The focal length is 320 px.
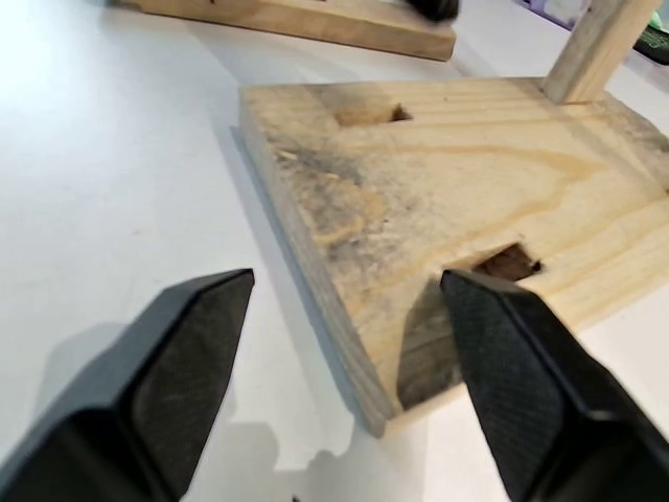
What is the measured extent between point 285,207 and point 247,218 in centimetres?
2.3

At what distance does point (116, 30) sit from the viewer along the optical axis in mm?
188

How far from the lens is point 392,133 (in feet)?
0.45

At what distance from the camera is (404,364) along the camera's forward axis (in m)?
0.09

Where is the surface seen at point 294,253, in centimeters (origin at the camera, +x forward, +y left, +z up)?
(12.5, 1.7, 0.5)

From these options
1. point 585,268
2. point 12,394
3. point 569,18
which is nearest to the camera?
point 12,394

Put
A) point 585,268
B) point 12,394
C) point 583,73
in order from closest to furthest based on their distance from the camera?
point 12,394
point 585,268
point 583,73

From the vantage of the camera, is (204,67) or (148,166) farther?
(204,67)

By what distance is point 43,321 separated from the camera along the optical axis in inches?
3.68

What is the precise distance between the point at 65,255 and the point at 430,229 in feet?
0.41

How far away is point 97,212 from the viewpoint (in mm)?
118

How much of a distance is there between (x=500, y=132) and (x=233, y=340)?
15.2cm

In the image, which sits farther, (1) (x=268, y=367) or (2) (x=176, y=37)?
(2) (x=176, y=37)

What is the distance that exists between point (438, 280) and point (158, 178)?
0.390ft

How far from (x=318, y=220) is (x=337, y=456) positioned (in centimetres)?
7.0

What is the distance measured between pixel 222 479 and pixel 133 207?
10.0 cm

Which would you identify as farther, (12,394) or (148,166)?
(148,166)

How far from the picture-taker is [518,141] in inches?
6.02

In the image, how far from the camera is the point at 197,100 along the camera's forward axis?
0.17 meters

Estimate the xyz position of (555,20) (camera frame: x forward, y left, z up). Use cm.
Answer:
(38.9, -27.1, 30.8)

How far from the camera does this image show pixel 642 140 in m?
0.18

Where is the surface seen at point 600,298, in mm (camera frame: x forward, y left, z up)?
(110, -91, -11)

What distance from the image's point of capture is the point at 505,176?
13.6 cm
